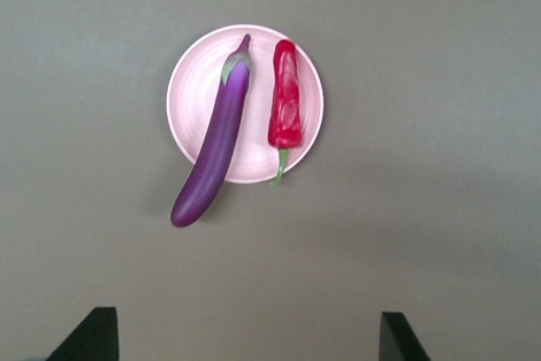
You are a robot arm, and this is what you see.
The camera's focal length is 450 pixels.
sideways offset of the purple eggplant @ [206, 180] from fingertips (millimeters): left: 75
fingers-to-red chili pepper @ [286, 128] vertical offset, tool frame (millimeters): up: 77
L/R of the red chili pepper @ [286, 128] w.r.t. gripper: right
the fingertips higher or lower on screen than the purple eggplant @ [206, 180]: lower
